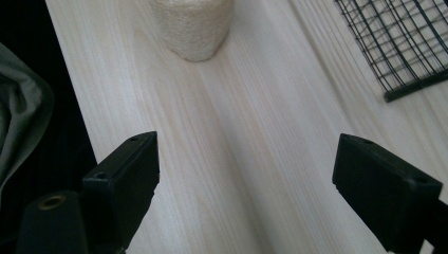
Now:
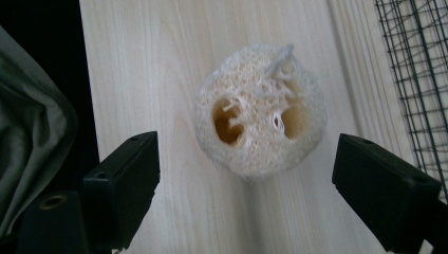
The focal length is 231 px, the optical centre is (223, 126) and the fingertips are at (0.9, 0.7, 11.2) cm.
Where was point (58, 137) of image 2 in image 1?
[35, 104]
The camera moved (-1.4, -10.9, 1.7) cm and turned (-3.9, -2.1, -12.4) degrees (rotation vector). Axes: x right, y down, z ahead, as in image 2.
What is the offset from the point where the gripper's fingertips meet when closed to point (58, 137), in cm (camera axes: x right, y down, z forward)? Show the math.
Same point in image 1: (35, 104)
Lens distortion: small
With the camera's turn undone = (35, 104) rotated by (3.9, 2.1, 12.4) degrees = (57, 50)
Disparity in y = 50 - 137 = -87 px
Pixels from centre = 50 - 126 = -76 px
Depth = (focal length * move down - pixels from centre * move ahead) / disparity = (231 * (-10.9) - (-76) * 1.7) / (-87) = (-2517.9 - (-129.2)) / (-87) = -2388.7 / (-87) = 27.5 cm
Right of the camera: about -19.9 cm
Down from the camera: about 1.2 cm
From the fingertips = (right, down, depth) - fingertips = (-19.9, 1.2, 27.5) - (0.9, 0.7, 11.2) = (-20.8, 0.5, 16.3) cm
Between the fingers? no
